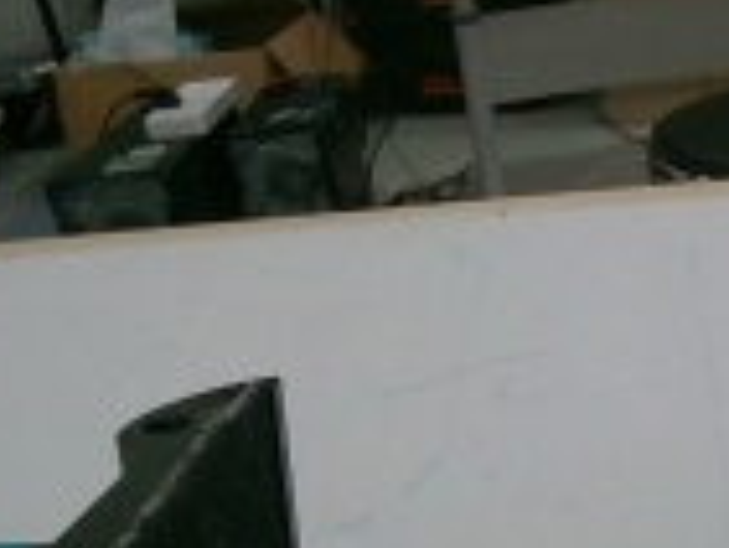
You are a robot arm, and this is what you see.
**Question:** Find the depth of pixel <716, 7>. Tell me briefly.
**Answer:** Roughly 1845 millimetres from the viewpoint.

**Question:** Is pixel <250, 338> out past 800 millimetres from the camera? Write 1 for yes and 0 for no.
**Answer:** 0

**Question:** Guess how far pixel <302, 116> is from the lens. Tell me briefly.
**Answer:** Around 1898 millimetres.

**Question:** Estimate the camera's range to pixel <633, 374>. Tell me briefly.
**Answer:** Maybe 307 millimetres.

